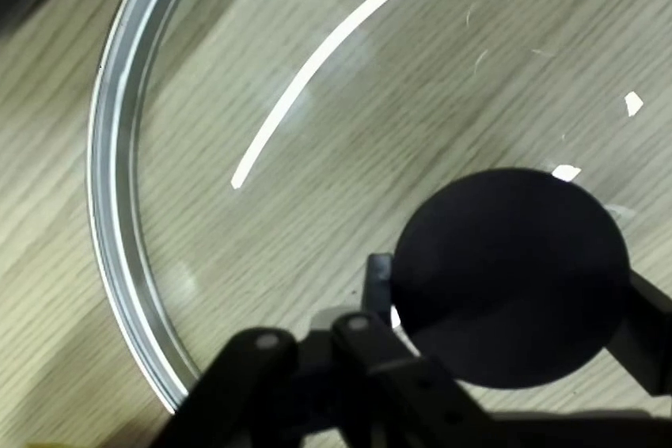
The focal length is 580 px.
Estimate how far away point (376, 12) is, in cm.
19.2
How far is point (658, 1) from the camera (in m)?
0.183
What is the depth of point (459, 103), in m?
0.197
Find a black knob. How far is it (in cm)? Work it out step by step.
Pixel: (511, 277)
Edges: (401, 235), (619, 322)
Apparent size = √((619 − 401)² + (322 − 235)²) = 235 px
True size ≈ 5.7 cm
Depth = focal length × true size ÷ apparent size = 580 × 5.7 ÷ 235 = 14.1 cm
